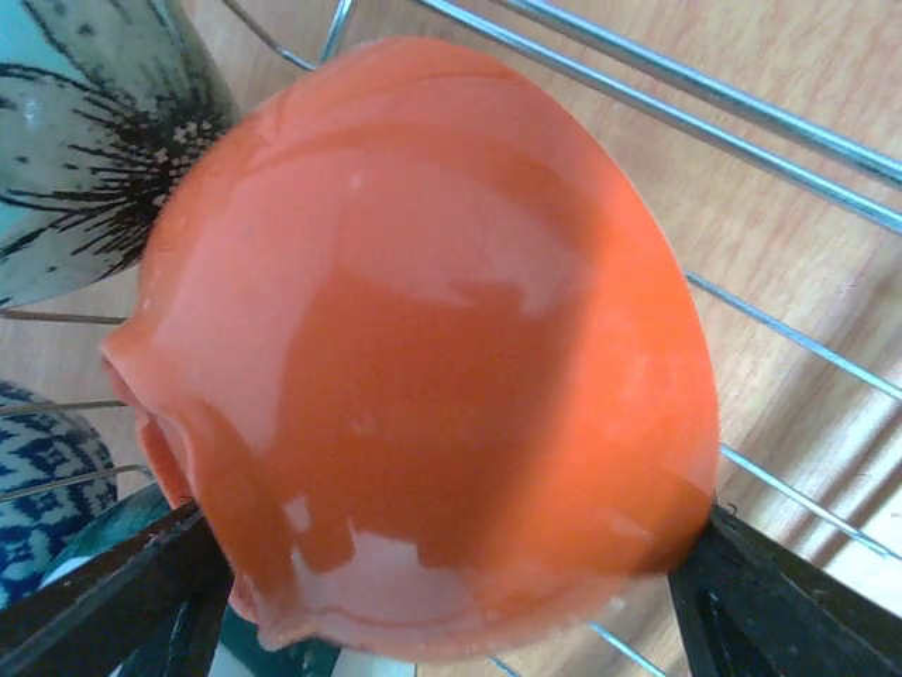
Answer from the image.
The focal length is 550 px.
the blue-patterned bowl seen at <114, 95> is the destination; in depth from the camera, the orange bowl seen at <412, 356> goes farther
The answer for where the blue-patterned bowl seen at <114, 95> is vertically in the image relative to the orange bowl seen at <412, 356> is up.
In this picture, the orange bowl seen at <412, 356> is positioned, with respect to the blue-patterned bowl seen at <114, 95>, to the right.
